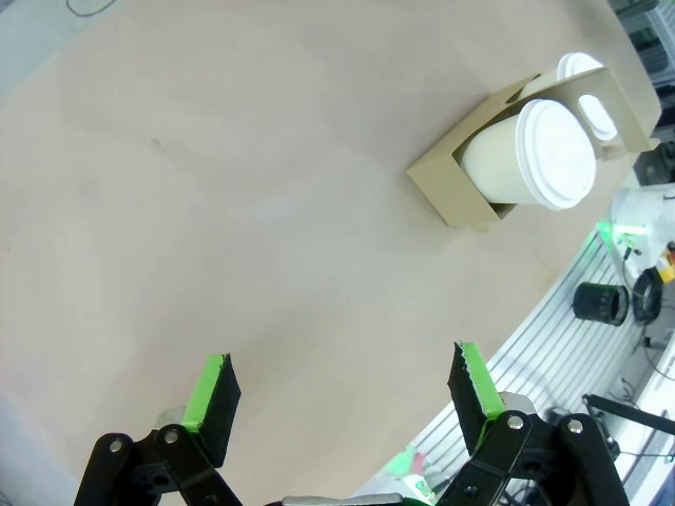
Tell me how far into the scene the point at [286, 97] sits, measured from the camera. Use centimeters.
approx. 36.8 cm
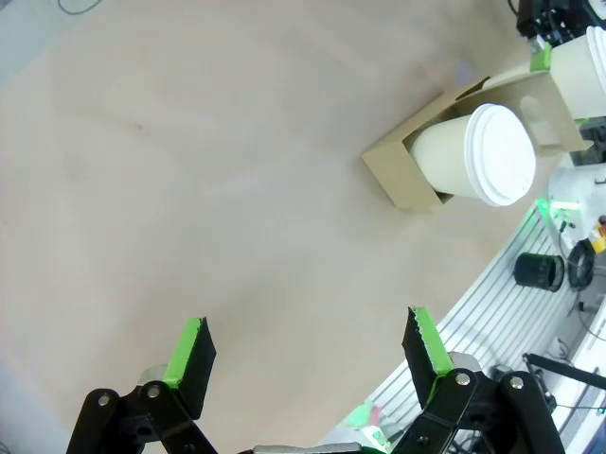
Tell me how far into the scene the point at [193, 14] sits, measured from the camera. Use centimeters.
approx. 34.2 cm
